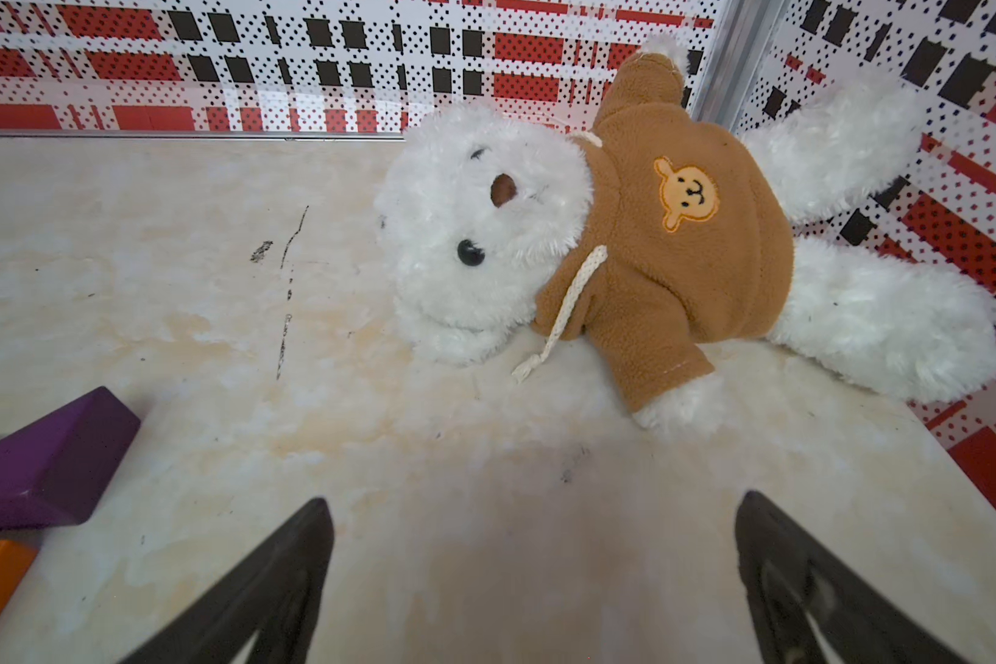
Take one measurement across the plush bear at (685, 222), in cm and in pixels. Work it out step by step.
Real span ≈ 20.6 cm
Opposite edges: (669, 39), (701, 405)
Apparent span = √((701 - 669)² + (405 - 39)²) = 367 px
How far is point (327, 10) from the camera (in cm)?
36.9
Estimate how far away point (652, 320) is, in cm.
20.0
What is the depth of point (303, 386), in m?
0.211
